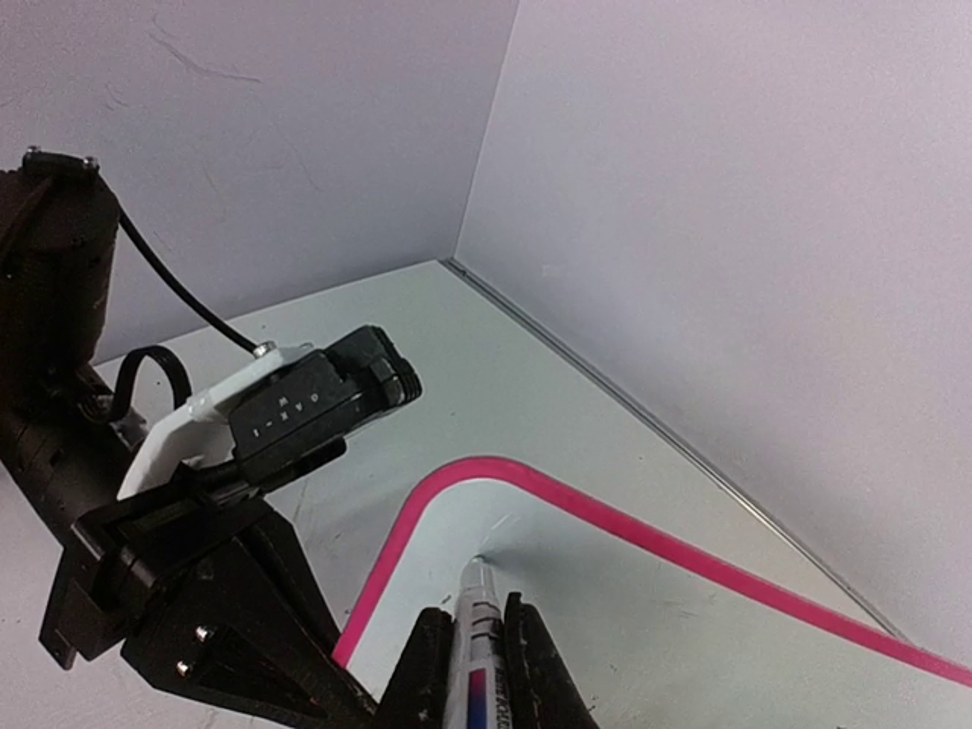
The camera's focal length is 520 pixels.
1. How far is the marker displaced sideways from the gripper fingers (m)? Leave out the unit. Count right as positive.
-0.002
